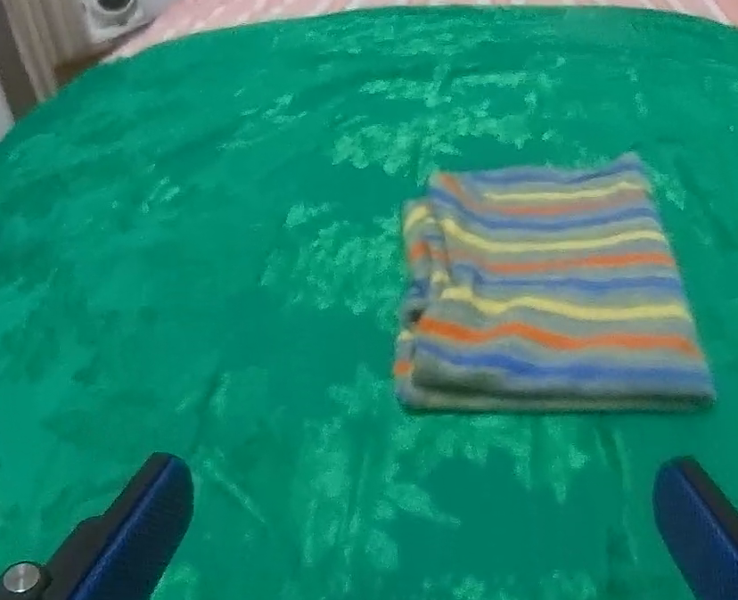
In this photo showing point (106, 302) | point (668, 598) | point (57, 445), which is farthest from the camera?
point (106, 302)

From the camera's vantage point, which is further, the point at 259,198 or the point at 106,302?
the point at 259,198

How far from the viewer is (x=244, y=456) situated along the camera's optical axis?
0.280 m

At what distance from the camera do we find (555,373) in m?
0.275

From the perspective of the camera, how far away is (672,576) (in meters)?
0.192

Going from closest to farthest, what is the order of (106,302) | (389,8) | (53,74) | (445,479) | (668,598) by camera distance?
(668,598), (445,479), (106,302), (389,8), (53,74)

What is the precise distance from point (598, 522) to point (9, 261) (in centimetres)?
55.0

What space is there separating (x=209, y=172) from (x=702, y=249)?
1.473 ft

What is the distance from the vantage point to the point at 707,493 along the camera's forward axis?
8.5cm

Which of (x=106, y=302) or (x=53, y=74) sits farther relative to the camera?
(x=53, y=74)

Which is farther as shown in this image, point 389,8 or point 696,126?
point 389,8

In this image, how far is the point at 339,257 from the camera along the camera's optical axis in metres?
0.391

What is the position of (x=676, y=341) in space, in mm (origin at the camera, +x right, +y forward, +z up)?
(178, 279, -25)

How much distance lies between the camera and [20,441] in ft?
0.993

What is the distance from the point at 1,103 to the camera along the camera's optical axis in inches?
66.85

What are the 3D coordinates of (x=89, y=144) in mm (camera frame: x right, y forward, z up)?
(-379, 641, 204)

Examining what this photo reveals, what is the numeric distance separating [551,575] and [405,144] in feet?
1.319

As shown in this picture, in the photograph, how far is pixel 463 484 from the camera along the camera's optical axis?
25.0 centimetres

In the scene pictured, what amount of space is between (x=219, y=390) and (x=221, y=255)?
13.5 cm

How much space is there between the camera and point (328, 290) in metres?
0.368

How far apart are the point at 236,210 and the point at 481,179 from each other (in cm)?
21.2

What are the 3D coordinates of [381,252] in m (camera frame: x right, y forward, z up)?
(0.009, 0.388, 0.034)

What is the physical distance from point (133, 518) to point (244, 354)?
0.253m
